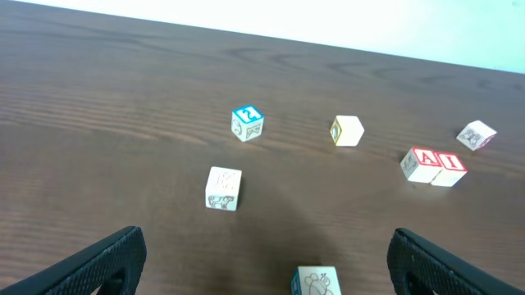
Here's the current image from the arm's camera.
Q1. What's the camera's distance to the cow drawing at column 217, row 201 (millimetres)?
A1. Approximately 252 mm.

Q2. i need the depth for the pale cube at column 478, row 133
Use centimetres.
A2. The camera is 37.8 cm from the pale cube at column 478, row 133.

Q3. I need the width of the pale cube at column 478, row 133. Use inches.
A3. Maybe 1.5 in.

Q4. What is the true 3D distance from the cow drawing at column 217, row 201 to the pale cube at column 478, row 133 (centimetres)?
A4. Close to 37.9 cm.

